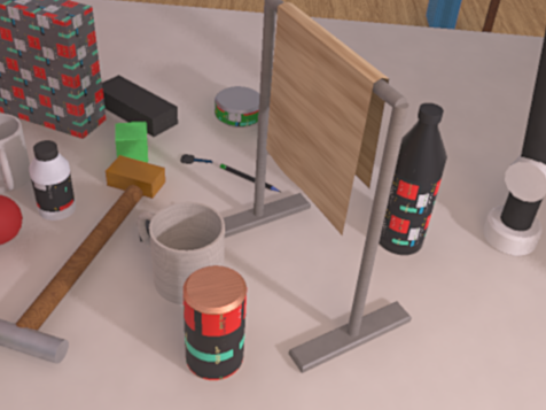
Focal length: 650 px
- How far is it from the cube at pixel (132,140) over to the block at pixel (139,105)? Give it in millimetres.
- I get 111 mm.
- Is the cube at pixel (132,140) out past 400 mm from the camera?
- yep
- The block at pixel (139,105) further away than the surface at (372,60)?
- nope
